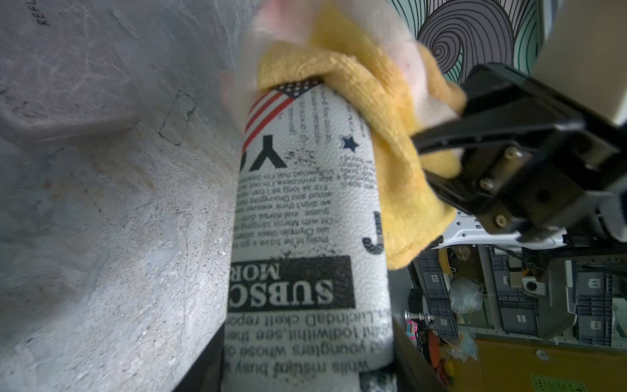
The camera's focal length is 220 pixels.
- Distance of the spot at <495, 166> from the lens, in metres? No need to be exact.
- From where the picture was taken, the spot at <495, 166> is about 0.12 m away.
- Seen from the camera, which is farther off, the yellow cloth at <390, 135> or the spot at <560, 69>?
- Of the pair the yellow cloth at <390, 135> and the spot at <560, 69>, the one farther out is the spot at <560, 69>.
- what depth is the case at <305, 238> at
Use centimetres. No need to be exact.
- The range from the camera to the case at <305, 238> is 8 cm.
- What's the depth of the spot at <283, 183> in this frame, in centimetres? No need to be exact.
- The depth of the spot at <283, 183> is 8 cm.
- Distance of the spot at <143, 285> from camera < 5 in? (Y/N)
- N
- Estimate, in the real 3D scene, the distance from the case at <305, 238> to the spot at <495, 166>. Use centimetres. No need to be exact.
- A straight line from the case at <305, 238> to the spot at <495, 166> would be 12 cm long.
